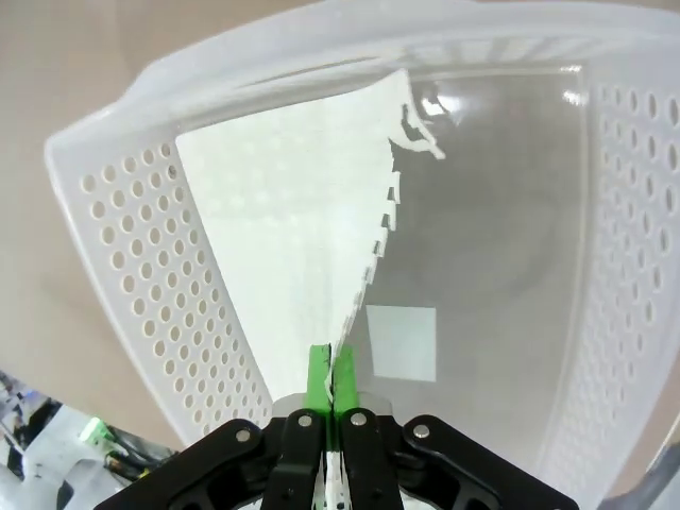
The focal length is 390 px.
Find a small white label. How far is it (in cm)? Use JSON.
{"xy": [402, 343], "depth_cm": 20.0}
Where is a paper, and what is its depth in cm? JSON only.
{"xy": [288, 243], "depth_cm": 19.0}
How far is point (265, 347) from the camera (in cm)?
23.1
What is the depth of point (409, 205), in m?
0.163
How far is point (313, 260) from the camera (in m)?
0.190
